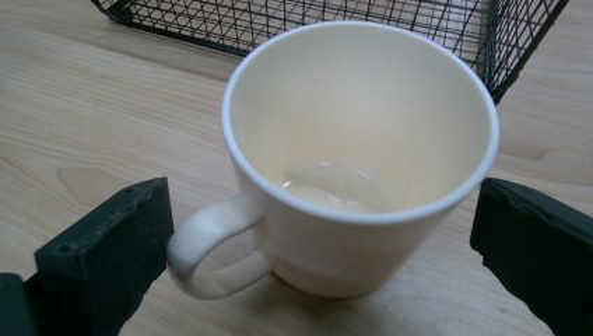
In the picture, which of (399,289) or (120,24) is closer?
(399,289)

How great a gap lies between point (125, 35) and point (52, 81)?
69 mm

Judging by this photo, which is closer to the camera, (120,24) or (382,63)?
(382,63)

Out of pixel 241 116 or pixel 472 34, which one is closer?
pixel 241 116

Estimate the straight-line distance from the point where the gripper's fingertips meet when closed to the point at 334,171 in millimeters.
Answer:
59

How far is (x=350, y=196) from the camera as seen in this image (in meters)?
0.167

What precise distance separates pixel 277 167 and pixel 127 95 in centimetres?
14.3

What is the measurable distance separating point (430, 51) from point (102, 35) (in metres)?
0.276

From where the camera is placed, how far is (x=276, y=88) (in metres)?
0.118

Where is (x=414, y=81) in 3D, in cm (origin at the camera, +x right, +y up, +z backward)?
(4.5, 3.2, -11.5)

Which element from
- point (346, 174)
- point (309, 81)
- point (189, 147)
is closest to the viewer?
point (309, 81)

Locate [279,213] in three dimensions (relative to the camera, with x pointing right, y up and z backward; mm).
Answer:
(-5, -12, -83)

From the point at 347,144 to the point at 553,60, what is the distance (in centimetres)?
20.4

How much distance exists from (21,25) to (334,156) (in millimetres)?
312

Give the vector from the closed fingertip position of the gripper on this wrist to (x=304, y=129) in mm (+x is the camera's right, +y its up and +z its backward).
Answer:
(-5, 25, -32)

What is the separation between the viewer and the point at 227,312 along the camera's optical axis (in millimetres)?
143

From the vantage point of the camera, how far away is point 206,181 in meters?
0.182

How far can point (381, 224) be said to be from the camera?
0.075 m

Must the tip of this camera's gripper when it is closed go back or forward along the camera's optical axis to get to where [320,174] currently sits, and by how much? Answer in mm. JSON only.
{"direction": "forward", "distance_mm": 57}

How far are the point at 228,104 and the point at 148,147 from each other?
0.131 meters

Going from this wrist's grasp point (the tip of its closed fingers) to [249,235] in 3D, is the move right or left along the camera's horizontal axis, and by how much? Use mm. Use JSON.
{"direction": "left", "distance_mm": 33}

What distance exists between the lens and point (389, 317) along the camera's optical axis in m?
0.141

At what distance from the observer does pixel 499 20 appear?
0.239 metres

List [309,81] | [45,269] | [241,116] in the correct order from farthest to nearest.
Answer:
[309,81] → [241,116] → [45,269]

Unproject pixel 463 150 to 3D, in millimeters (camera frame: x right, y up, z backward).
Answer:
(55, 6, -99)

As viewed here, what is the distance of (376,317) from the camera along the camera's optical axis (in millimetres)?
141

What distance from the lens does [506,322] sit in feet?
0.456
